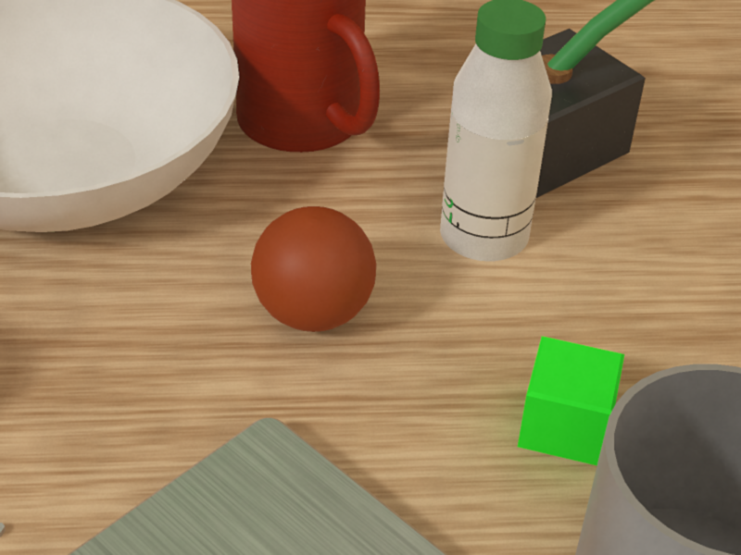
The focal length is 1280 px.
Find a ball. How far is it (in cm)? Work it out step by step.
Location: (313, 268)
Edge pixels: (313, 206), (313, 331)
Apparent size = 331 - 206 = 125 px
Real size ≈ 5.5 cm
Depth = focal length · real size / apparent size = 1280 · 5.5 / 125 = 56.3 cm
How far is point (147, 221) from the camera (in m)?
0.643
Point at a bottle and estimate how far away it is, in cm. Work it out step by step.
Location: (496, 134)
Edge pixels: (450, 124), (545, 135)
Apparent size = √((545 - 450)² + (135 - 124)²) = 96 px
Real size ≈ 4.4 cm
Depth = focal length · real size / apparent size = 1280 · 4.4 / 96 = 58.7 cm
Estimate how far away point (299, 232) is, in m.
0.556
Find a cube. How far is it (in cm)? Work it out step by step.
Location: (570, 400)
Edge pixels: (557, 455), (583, 345)
Apparent size = √((583 - 557)² + (455 - 345)²) = 113 px
Real size ≈ 4.7 cm
Depth = focal length · real size / apparent size = 1280 · 4.7 / 113 = 53.2 cm
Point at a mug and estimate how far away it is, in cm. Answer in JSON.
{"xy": [304, 72], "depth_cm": 65.5}
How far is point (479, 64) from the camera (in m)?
0.569
